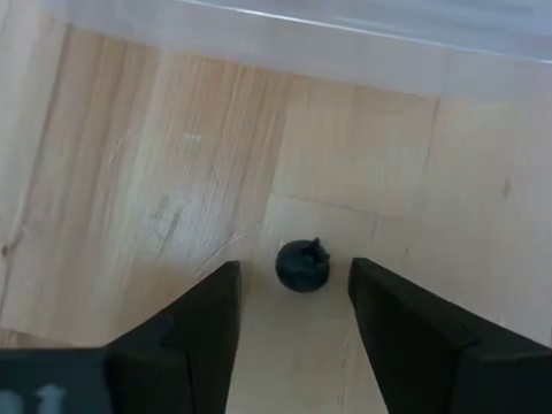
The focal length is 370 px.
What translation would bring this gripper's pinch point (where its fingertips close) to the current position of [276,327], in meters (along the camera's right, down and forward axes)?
(-0.005, 0.015, -0.002)

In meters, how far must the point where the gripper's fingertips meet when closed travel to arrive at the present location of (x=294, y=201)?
0.022

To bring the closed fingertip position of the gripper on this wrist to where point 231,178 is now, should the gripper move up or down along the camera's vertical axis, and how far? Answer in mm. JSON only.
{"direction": "up", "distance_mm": 29}

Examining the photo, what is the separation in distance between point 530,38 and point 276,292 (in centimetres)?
10.6

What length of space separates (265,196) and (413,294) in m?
0.050

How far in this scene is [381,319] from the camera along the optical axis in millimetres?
86

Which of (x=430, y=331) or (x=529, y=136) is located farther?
(x=529, y=136)

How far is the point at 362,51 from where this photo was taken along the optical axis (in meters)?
0.114

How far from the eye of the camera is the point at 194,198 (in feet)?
0.366

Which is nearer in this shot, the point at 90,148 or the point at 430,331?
the point at 430,331

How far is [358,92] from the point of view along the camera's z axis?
113mm

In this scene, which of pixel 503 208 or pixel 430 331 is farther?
pixel 503 208

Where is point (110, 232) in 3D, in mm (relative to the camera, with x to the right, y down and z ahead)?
(-51, 8, 111)

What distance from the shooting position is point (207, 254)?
0.110 metres

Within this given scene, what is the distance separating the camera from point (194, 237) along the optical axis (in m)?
0.111

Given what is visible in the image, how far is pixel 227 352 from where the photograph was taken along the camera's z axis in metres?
0.084

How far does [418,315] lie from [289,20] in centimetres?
9.3

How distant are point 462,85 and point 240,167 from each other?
0.070 metres

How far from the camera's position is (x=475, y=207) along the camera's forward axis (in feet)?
0.358

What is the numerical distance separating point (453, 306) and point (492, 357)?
0.86 inches

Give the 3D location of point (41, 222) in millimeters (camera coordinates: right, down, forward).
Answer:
(-73, 5, 112)

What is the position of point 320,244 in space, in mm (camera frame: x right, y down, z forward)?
(13, 11, 109)

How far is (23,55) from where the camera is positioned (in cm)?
11.7

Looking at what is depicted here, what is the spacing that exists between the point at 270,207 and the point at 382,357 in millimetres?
50

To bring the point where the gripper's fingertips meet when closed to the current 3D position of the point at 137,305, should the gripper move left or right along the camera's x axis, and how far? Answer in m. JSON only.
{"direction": "left", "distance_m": 0.047}
